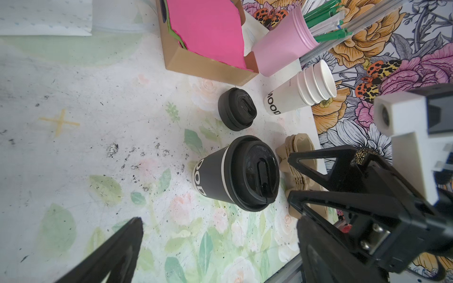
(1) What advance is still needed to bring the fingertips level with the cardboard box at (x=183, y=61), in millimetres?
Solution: 239
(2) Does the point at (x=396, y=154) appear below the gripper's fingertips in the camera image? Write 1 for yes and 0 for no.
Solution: 0
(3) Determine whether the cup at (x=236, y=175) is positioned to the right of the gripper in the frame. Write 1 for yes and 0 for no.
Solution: 1
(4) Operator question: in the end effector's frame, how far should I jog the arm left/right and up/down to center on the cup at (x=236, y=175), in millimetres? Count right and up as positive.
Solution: 17, -27
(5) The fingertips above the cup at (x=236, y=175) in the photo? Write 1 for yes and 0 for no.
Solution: 0
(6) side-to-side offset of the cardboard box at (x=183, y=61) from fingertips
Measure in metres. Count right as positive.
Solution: -0.066
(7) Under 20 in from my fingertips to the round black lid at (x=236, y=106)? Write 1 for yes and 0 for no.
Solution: 1
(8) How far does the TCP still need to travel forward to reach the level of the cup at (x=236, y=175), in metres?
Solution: 0.077
